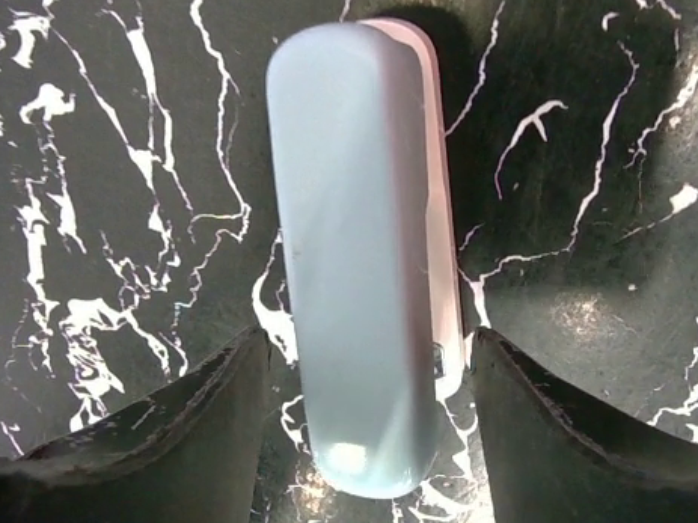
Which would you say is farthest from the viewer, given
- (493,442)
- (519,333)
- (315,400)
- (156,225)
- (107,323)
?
(107,323)

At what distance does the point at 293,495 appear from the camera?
0.758 feet

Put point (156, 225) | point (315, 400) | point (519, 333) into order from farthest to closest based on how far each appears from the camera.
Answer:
1. point (156, 225)
2. point (519, 333)
3. point (315, 400)

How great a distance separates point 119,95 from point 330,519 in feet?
0.557

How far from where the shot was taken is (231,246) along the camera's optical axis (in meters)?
0.187

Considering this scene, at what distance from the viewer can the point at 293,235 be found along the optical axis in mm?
129

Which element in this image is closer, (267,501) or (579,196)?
(579,196)

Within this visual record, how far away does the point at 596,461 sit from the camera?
0.066 metres

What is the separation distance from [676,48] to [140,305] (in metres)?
0.180

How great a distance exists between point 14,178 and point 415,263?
0.505ft

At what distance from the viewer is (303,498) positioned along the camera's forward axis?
23.0 centimetres

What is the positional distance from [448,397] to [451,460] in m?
0.027

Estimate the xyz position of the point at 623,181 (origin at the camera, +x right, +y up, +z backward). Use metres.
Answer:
(0.065, 0.019, -0.137)

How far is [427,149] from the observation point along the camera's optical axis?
0.126 metres

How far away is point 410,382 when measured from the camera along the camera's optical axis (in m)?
0.133

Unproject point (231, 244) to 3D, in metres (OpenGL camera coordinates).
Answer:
(-0.037, 0.005, -0.187)

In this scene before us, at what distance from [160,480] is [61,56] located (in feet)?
0.487

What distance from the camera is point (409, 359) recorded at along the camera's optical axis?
0.131 metres

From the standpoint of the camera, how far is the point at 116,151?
0.610ft

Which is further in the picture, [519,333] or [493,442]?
[519,333]

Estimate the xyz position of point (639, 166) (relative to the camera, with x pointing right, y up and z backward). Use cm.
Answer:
(6.8, 2.2, -13.4)

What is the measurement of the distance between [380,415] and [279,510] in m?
0.125

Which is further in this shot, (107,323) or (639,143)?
(107,323)
